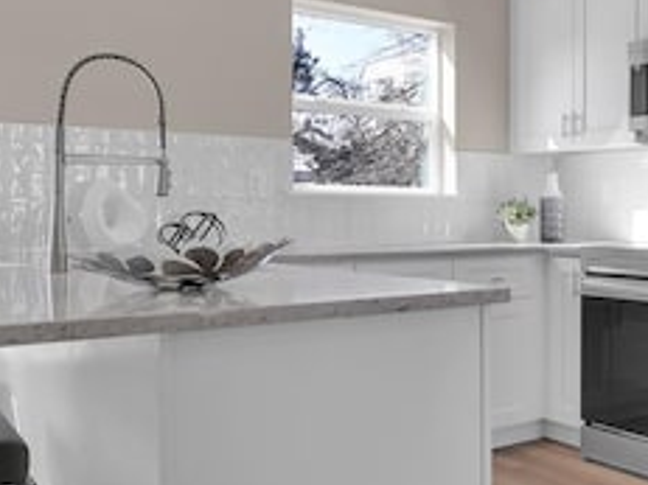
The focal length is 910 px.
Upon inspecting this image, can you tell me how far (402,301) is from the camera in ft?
5.01

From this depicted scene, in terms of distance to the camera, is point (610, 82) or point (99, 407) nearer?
point (99, 407)

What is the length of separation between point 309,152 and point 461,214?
0.83 metres

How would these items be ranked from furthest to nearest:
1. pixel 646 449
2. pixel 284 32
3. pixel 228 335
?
pixel 284 32 → pixel 646 449 → pixel 228 335

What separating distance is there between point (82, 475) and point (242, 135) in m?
2.45

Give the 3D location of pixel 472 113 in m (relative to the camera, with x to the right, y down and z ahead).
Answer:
(0.77, -0.66, 4.62)

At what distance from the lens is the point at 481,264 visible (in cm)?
394

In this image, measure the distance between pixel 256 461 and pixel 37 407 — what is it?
80 centimetres

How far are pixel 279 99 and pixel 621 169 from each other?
1.68 meters

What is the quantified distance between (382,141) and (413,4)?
0.69m

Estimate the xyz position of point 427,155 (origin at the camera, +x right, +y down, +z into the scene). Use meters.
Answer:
(0.54, -0.44, 4.65)

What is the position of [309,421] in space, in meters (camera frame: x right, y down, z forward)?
(-0.02, 0.29, 1.53)

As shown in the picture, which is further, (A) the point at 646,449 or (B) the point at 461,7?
(B) the point at 461,7

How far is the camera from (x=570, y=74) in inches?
169

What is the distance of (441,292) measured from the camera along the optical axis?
1.57m

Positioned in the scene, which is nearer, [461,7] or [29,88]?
[29,88]

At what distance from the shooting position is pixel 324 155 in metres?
4.40

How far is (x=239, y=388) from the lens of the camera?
1469 millimetres

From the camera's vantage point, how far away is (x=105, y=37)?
3.79 metres

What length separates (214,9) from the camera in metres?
3.99

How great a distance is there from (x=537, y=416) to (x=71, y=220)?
224 centimetres

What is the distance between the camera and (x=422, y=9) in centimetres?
448

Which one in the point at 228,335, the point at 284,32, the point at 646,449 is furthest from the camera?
the point at 284,32
